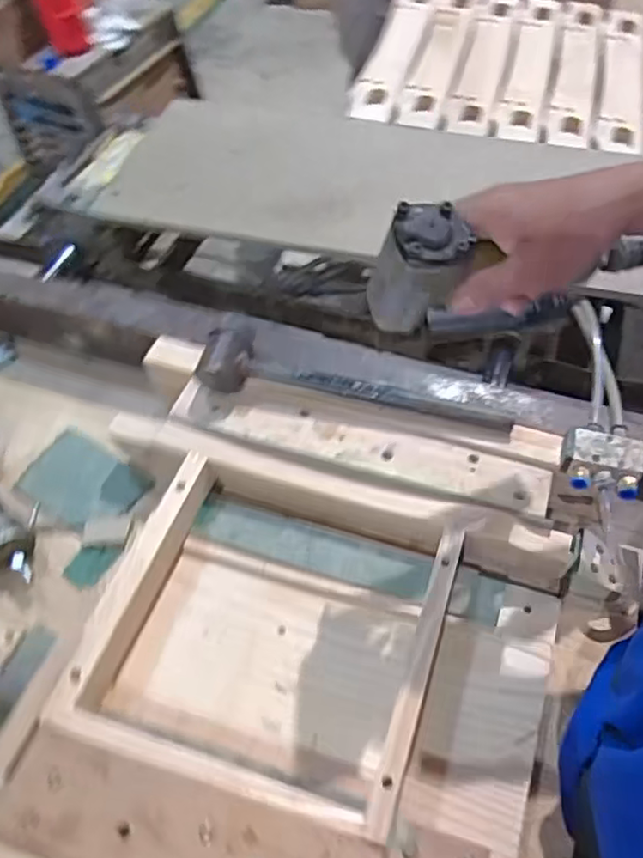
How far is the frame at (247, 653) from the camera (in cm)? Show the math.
Edges: (285, 462), (188, 847)
Physical size ~ 36.4 cm
Apparent size = sqrt((285 - 188)**2 + (847 - 462)**2) = 397 px
Focal length ~ 630 px
Distance = focal length * physical size / apparent size = 630 * 36.4 / 397 = 57.8 cm
